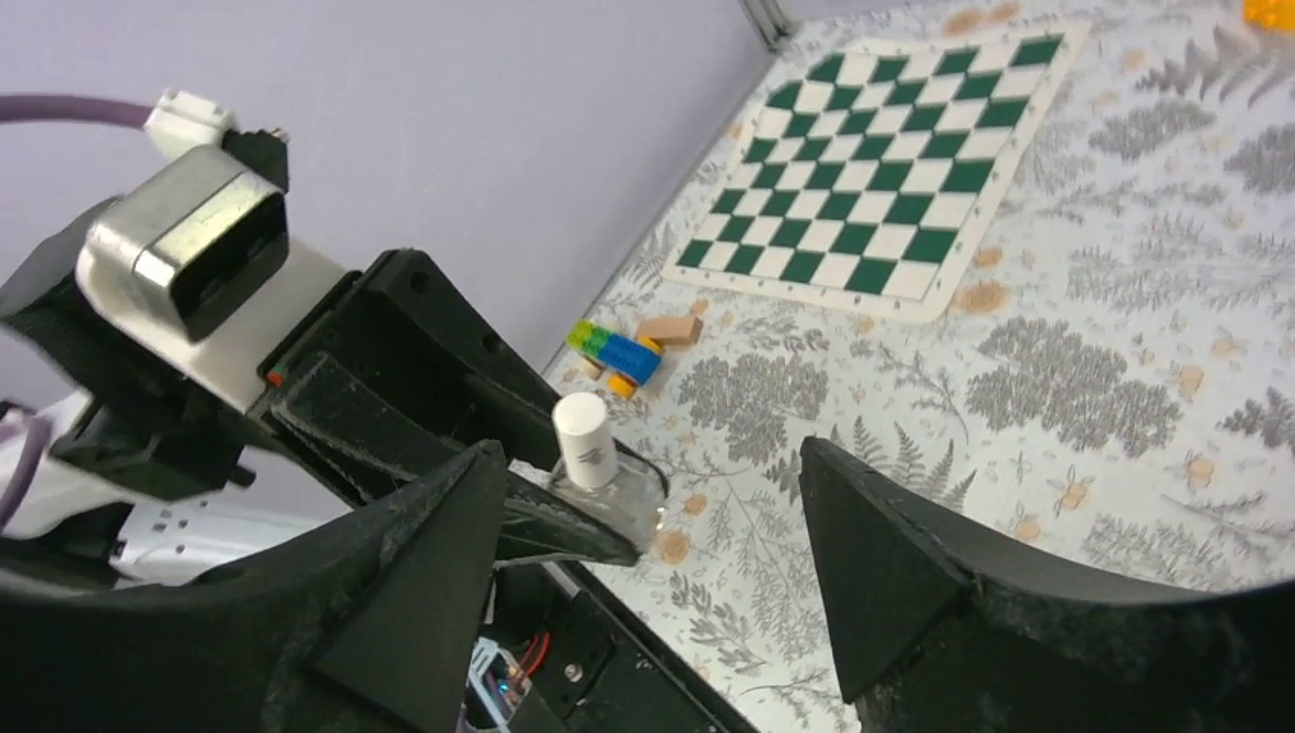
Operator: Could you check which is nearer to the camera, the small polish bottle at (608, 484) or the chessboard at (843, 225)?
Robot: the small polish bottle
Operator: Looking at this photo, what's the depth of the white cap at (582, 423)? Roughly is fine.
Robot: 0.19m
